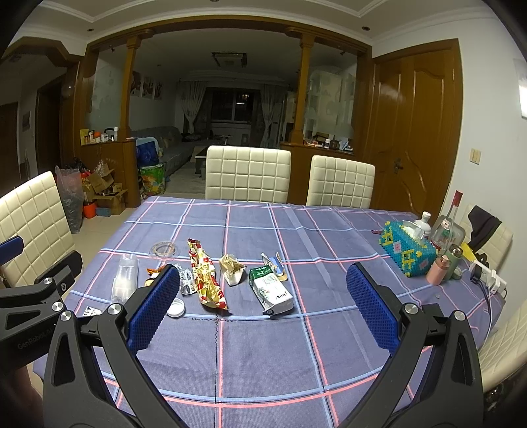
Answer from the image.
Horizontal move in the image needed to bring the green-white carton at pixel 271,291 to the beaded tissue box at pixel 407,252: right.
The crumpled gold wrapper sits, compared with the beaded tissue box at pixel 407,252, to the left in the photo.
